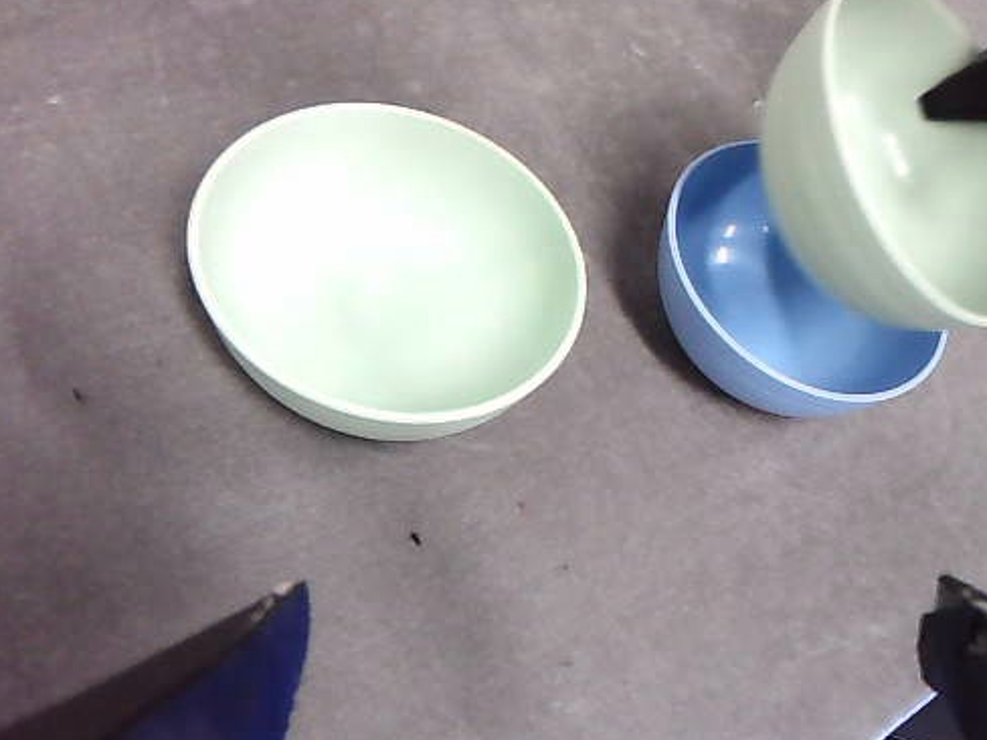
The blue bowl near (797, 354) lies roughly 12.7 inches from the fingertips.
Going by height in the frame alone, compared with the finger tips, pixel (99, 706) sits lower.
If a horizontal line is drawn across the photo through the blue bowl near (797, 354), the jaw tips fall below it.
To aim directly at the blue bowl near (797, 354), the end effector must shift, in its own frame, down.
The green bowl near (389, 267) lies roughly 11.0 inches from the fingertips.
